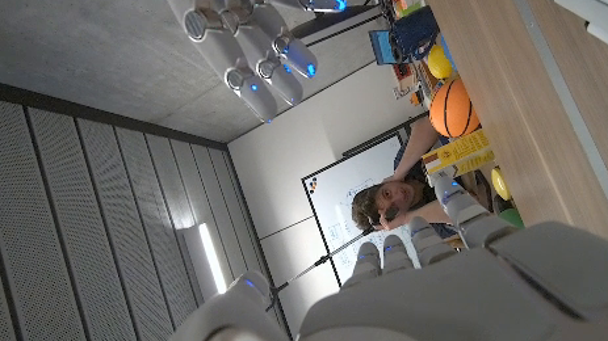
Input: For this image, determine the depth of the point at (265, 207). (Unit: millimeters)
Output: roughly 2577mm
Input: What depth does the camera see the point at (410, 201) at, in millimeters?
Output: roughly 1130mm
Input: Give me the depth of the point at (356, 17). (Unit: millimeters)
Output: roughly 825mm
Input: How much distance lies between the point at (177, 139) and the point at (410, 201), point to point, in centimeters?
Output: roughly 177.6cm
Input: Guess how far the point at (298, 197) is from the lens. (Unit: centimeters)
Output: roughly 248.5cm
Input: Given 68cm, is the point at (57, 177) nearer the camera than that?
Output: no
